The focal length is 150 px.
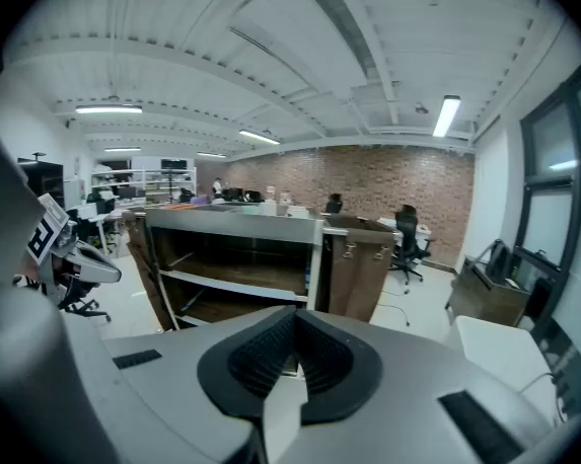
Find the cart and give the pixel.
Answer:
[241,258]

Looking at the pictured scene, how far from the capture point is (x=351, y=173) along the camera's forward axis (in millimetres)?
3310

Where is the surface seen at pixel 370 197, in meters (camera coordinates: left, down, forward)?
(-1.809, -0.798, 3.160)

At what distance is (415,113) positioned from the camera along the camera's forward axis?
1.82m

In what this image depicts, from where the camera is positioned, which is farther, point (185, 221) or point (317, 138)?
point (317, 138)

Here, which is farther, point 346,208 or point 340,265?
point 346,208

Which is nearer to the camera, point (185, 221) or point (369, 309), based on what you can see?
point (185, 221)

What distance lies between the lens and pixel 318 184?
3.85m

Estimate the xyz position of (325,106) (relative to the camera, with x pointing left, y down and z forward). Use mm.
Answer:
(-653, -2397, 2392)

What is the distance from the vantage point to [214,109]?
2.55 m

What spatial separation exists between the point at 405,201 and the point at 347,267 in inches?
125.53

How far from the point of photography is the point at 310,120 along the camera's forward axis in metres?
2.96

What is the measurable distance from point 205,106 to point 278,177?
2704 mm

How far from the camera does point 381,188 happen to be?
298.0 centimetres

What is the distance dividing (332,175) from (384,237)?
136.19 inches

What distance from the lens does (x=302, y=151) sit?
3.92 metres

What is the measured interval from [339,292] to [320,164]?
373.6cm

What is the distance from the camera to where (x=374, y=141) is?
278.0 cm
